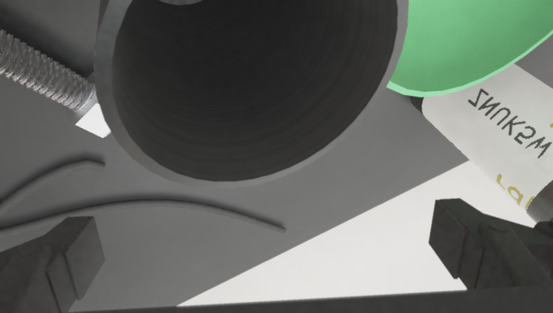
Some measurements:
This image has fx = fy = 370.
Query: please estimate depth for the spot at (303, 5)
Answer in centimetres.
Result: 12.4 cm
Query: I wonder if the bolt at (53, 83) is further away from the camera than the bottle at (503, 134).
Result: no
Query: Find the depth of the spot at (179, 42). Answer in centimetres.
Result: 14.4 cm
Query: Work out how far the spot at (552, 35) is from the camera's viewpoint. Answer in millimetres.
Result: 300 mm
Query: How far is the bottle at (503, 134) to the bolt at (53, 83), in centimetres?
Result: 23.5 cm
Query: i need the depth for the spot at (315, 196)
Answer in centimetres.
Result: 33.0 cm
